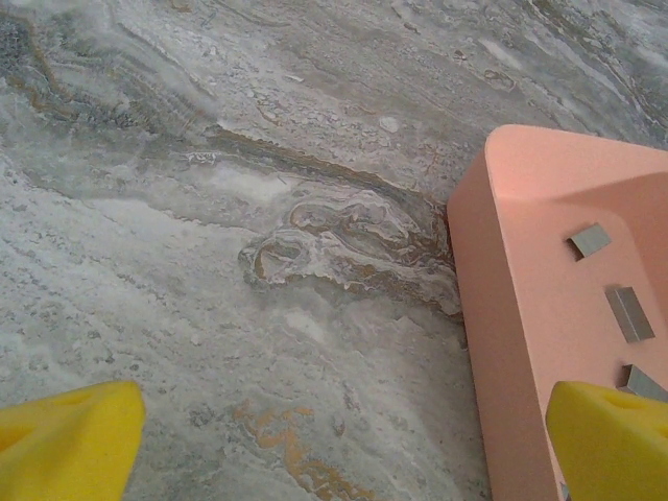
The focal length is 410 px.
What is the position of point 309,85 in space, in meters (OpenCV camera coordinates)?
(-0.015, -0.085, 0.209)

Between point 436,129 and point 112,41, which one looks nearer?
point 112,41

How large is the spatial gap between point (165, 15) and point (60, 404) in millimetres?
194

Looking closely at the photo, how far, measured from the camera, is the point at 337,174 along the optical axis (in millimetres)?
191

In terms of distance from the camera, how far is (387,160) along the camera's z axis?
0.665 feet

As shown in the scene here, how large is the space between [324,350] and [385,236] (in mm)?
59

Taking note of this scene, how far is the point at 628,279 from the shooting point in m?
0.212

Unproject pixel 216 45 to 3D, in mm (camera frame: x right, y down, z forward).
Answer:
(-61, -102, 202)

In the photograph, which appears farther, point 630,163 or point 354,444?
point 630,163

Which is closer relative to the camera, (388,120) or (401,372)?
(401,372)

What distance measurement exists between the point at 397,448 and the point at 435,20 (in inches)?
9.86

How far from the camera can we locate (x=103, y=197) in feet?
0.512

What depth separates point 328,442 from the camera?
0.143 m

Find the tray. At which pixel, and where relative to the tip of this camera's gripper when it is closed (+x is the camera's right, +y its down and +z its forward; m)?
(500, 313), offset (0.056, -0.013, 0.052)

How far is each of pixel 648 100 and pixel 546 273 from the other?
19.6 cm

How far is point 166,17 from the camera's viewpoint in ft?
0.659

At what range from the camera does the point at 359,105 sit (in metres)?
0.212

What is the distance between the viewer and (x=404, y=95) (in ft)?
0.737
